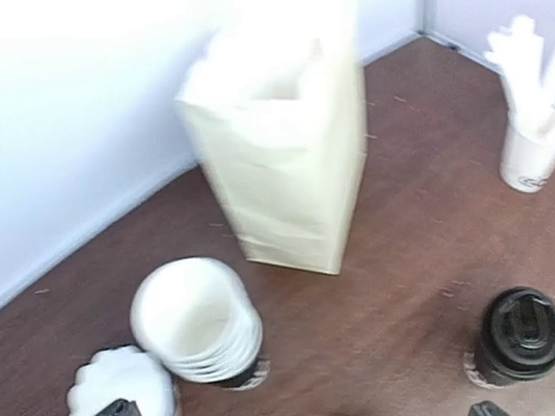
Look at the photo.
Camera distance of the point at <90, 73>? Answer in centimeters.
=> Maybe 49.9 cm.
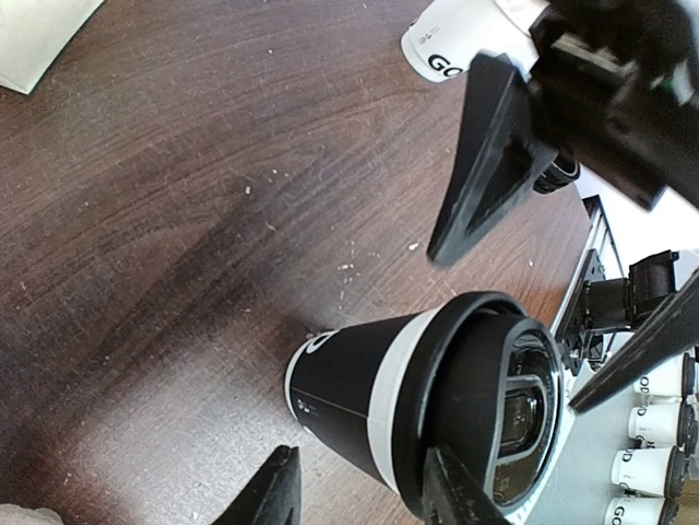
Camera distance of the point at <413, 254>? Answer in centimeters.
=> Maybe 26.3 cm.
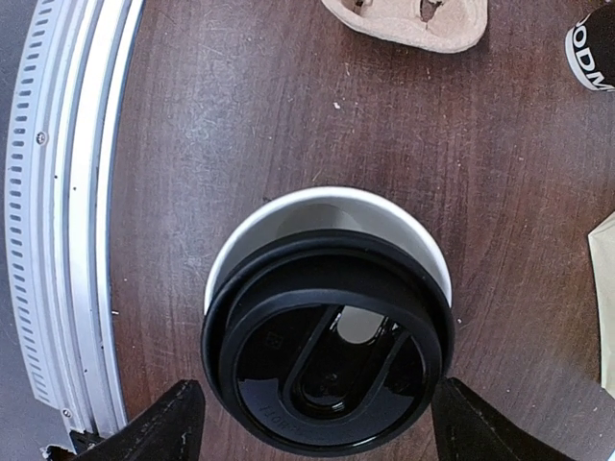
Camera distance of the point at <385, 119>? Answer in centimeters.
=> Maybe 20.3 cm.
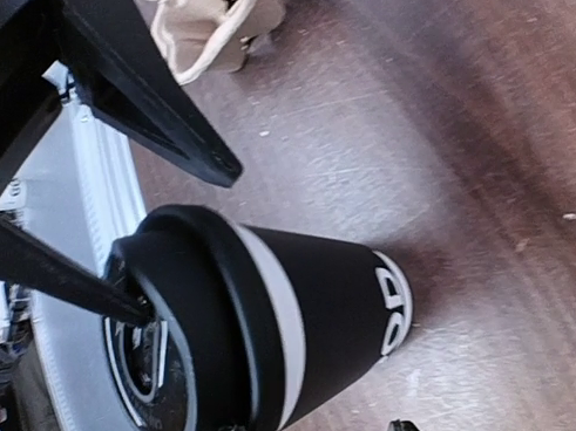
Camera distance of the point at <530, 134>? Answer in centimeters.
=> Maybe 14.6 cm.
